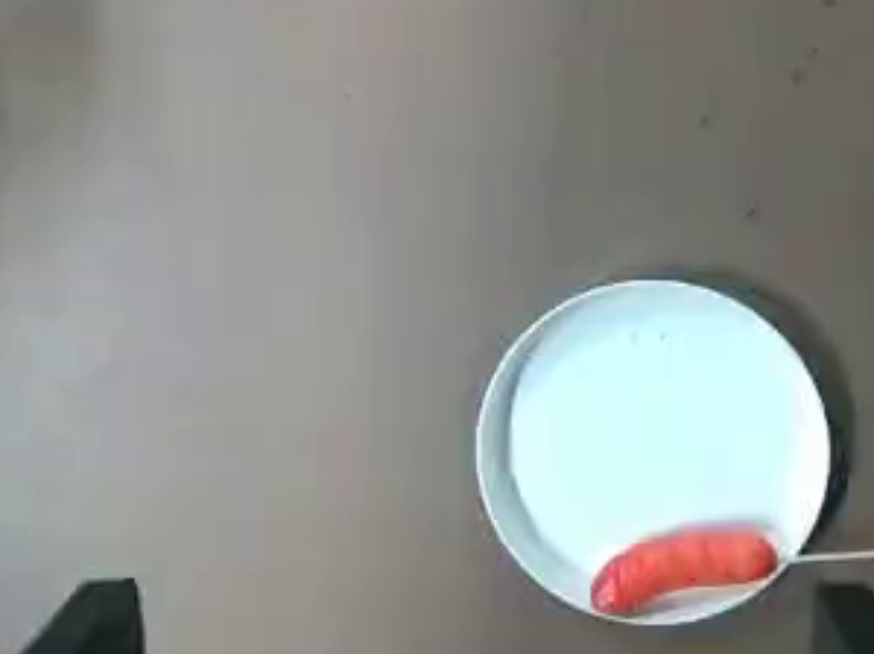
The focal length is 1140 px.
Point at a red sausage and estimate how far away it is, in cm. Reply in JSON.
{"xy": [714, 556], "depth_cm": 58.6}
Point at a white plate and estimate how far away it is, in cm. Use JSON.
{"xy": [650, 410], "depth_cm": 60.4}
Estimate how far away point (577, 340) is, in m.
0.604
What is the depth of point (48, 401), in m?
0.633
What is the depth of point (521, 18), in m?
0.602
